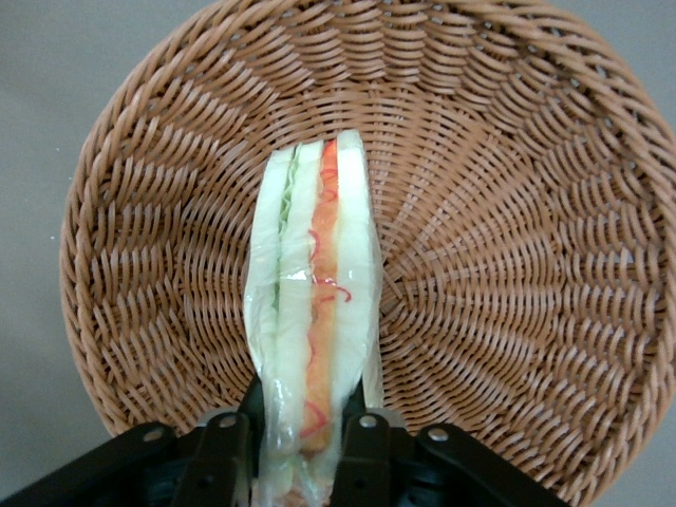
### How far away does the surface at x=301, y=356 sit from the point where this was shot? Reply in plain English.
The estimated depth of the surface at x=301, y=356 from the camera is 13.8 centimeters.

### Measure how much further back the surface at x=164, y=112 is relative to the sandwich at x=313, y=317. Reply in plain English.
How much farther the surface at x=164, y=112 is than the sandwich at x=313, y=317 from the camera: 4.2 centimeters.

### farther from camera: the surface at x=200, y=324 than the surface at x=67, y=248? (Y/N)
Y.

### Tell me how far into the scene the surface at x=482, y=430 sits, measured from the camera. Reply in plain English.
The surface at x=482, y=430 appears at a camera distance of 23.8 centimeters.

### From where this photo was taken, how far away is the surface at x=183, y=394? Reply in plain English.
The distance between the lens and the surface at x=183, y=394 is 23.2 centimeters.

